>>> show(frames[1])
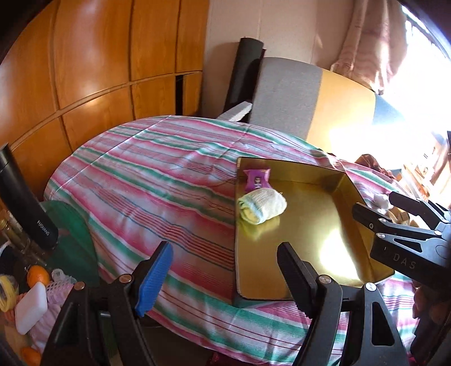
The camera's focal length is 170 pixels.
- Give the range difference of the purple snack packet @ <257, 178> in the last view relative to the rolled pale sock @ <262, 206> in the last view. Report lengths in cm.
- 5.7 centimeters
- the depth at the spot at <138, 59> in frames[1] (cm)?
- 56.6 centimeters
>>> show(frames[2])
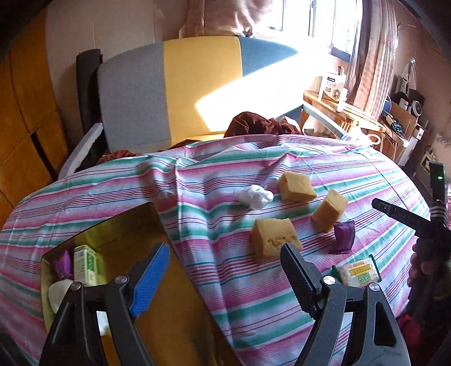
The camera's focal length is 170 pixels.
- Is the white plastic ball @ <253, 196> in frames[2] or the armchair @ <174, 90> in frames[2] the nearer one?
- the white plastic ball
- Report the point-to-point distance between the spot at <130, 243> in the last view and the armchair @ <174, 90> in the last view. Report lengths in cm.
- 73.8 centimeters
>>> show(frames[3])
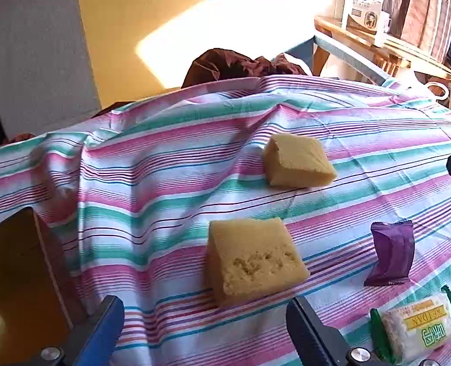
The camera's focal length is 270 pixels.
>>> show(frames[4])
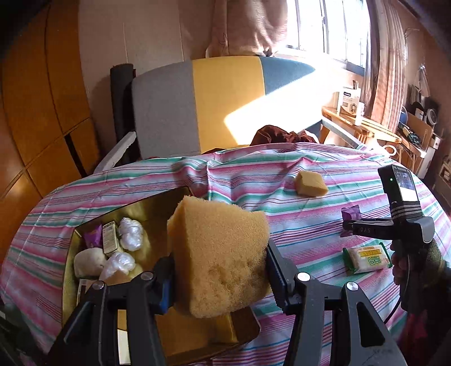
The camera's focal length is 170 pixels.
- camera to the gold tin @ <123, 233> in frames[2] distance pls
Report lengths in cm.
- 26.6 centimeters
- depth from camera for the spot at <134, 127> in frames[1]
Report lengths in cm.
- 56.4 centimeters
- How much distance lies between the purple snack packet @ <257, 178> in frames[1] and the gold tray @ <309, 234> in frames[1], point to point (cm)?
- 14.7 centimeters
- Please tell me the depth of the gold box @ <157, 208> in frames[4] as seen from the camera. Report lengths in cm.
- 32.7 centimeters
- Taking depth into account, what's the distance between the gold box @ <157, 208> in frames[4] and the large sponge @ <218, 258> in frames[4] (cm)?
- 27.7 centimeters
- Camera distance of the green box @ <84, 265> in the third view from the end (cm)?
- 19.5 centimeters
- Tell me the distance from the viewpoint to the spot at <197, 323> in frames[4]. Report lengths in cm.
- 18.7 centimeters
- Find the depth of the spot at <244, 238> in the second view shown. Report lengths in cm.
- 26.8 centimeters
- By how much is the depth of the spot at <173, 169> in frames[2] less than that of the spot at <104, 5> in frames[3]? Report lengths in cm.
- 24.7 centimeters
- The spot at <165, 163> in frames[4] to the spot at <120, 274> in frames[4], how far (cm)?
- 35.7 centimeters
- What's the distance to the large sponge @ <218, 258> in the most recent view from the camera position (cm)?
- 8.3 centimeters
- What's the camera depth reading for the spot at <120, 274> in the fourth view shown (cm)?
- 19.8 centimeters
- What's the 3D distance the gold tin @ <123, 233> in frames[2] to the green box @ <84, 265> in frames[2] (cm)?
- 9.6 centimeters
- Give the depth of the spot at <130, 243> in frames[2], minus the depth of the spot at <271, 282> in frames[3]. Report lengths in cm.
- 8.1 centimeters
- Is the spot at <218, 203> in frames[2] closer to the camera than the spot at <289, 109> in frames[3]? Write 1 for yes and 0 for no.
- 1
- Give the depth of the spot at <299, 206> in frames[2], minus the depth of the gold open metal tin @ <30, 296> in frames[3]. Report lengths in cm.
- 13.8 centimeters
